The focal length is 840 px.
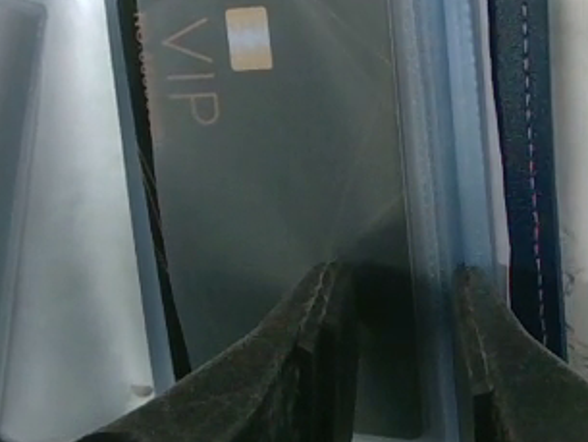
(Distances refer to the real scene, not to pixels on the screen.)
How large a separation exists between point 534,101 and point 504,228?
23 millimetres

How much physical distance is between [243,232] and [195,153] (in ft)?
0.058

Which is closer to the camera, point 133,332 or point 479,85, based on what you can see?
point 479,85

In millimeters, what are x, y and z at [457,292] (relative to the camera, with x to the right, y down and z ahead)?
(27, 12, 137)

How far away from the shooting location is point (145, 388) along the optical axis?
0.186 m

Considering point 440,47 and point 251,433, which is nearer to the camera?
point 251,433

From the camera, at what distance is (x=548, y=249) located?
14.6 cm

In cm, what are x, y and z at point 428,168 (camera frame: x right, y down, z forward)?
(2.4, -0.9, 14.6)

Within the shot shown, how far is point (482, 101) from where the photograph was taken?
14.1cm

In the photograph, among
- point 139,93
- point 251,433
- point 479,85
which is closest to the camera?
point 251,433

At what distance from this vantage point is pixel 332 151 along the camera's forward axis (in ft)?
0.500

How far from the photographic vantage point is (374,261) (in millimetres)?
155

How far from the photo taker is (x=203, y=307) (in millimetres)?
173

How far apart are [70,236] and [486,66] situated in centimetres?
9.3

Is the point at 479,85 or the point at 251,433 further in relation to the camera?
the point at 479,85

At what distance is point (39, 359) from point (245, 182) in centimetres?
6.3

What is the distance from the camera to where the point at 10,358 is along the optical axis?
0.189 m

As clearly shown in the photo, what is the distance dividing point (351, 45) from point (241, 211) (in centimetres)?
3.9

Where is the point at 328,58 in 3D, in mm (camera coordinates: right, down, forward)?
(6, -29, 148)

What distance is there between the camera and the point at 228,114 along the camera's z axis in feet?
0.521

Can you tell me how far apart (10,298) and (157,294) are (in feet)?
0.107

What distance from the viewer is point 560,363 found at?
0.094 meters

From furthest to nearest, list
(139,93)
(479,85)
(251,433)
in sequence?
(139,93) → (479,85) → (251,433)
